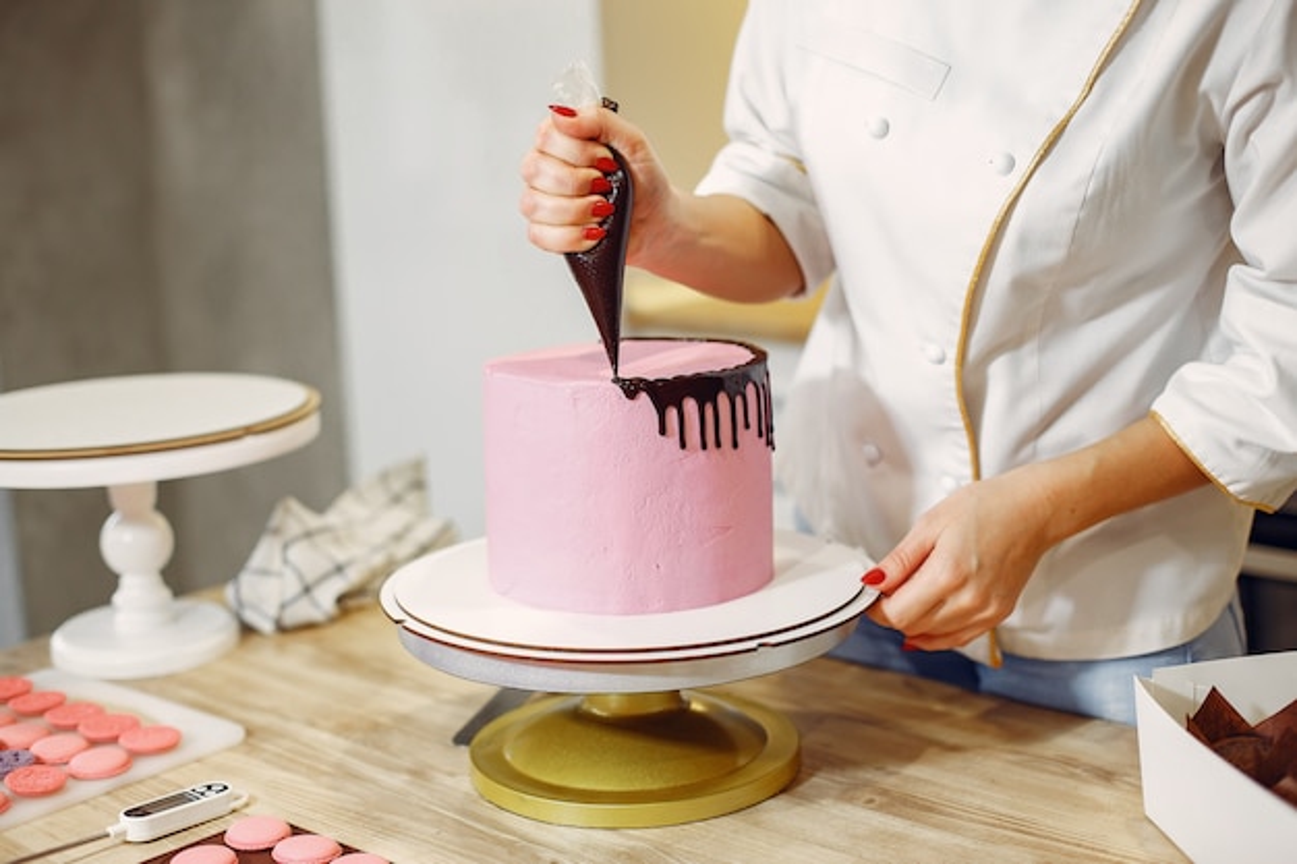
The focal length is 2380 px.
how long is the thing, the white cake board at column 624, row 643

28 cm

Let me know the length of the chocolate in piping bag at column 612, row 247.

20 cm

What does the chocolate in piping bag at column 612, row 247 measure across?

4 cm

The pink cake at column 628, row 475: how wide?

17 cm

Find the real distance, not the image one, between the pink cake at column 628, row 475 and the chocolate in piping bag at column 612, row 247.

15 cm

